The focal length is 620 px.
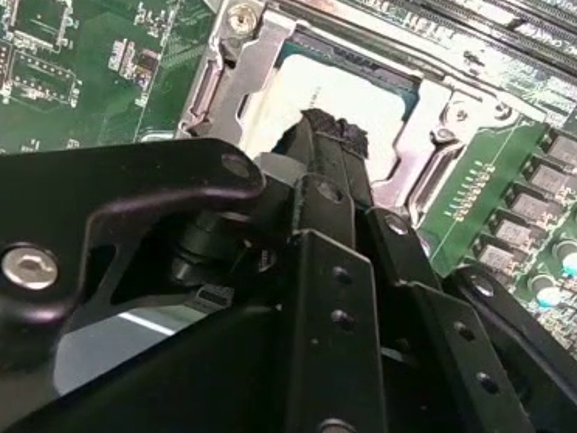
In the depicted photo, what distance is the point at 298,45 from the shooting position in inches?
6.85

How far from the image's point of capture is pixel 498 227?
0.645 ft

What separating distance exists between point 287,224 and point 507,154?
4.19 inches

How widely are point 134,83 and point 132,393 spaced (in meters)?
0.140

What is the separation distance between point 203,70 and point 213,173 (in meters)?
0.085

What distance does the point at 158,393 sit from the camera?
6.9 cm

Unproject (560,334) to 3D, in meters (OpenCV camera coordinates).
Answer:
(0.097, 0.042, 0.221)

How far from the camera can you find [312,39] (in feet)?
0.569

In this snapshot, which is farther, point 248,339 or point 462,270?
point 462,270

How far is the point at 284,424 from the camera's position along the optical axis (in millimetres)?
64

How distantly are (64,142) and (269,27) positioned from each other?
0.264 ft

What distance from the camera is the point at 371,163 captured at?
0.187 m

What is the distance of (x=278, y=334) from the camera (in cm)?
8.3

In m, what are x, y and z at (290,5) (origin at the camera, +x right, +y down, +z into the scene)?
(0.001, -0.060, 0.171)

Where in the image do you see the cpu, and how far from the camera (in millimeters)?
(270,107), 181 millimeters

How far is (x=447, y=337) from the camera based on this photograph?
9.1cm

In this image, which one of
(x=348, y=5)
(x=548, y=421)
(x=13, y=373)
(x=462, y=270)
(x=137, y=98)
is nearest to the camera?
(x=13, y=373)

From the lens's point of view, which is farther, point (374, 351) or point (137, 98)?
point (137, 98)
